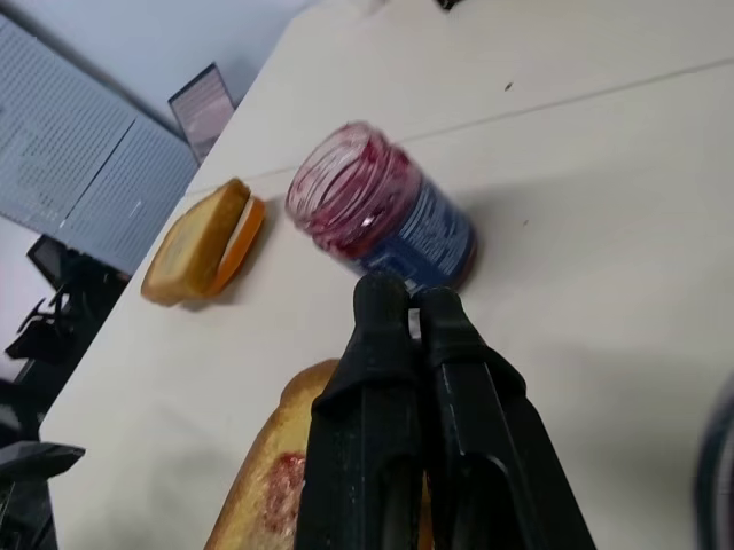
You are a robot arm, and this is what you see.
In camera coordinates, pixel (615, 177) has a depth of 19.1 cm.
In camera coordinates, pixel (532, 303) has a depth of 18.7 cm.
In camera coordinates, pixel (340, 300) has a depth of 28.2 cm.
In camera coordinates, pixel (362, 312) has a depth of 8.7 cm.
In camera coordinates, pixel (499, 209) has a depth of 22.8 cm.
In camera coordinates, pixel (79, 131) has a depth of 139.0 cm.
